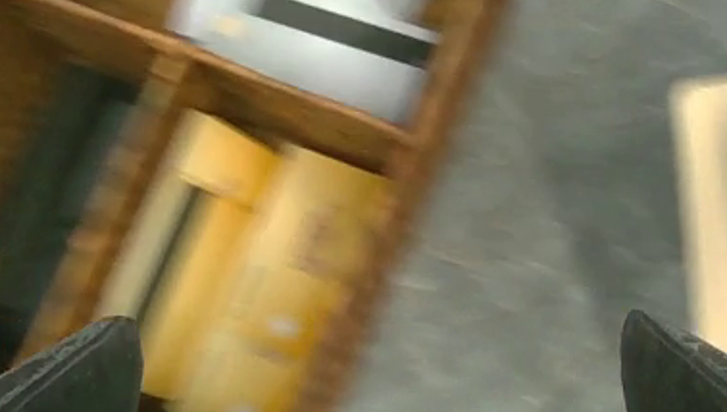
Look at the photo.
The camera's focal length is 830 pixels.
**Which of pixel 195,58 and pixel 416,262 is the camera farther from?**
pixel 416,262

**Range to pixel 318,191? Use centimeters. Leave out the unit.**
36.0

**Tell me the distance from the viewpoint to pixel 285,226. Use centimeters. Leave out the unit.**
35.8

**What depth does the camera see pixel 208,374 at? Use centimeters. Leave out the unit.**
34.9

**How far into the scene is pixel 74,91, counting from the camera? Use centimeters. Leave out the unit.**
39.5

